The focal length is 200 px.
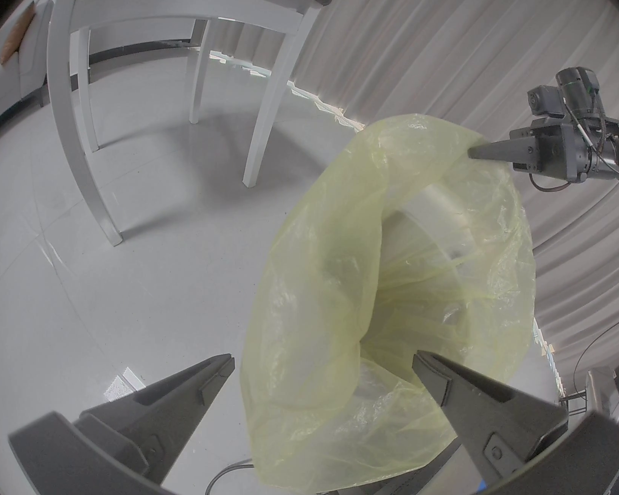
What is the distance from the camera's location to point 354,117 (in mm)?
1146

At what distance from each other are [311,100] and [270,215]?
1.202 meters

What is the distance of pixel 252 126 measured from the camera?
2.232 feet

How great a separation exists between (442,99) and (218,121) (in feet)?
3.771

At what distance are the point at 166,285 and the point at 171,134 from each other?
0.503 m

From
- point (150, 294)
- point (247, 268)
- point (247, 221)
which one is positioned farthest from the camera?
point (247, 221)

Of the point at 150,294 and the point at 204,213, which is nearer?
the point at 150,294

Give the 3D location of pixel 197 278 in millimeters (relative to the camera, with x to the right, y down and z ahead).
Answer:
(-203, 54, 325)

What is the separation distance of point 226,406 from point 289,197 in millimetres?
489

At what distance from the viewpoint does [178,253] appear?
33.3 cm

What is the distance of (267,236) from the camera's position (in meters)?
0.436

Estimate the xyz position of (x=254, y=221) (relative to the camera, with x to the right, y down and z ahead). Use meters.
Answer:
(-0.127, -0.061, 0.445)

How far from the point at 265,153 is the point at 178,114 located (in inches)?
15.18

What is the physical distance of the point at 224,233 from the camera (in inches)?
15.57

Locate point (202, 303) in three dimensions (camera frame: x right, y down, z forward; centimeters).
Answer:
(-18.5, 9.3, 30.6)

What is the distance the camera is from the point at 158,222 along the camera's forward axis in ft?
1.131

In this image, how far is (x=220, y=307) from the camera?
0.316 meters

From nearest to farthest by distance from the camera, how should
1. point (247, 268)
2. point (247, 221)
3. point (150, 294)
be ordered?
point (150, 294), point (247, 268), point (247, 221)

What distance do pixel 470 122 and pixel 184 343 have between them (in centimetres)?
149.4

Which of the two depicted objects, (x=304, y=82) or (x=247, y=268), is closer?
(x=247, y=268)

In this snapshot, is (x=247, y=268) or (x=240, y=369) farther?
(x=247, y=268)

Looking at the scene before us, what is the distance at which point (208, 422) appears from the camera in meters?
0.206

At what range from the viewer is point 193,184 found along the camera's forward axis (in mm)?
430
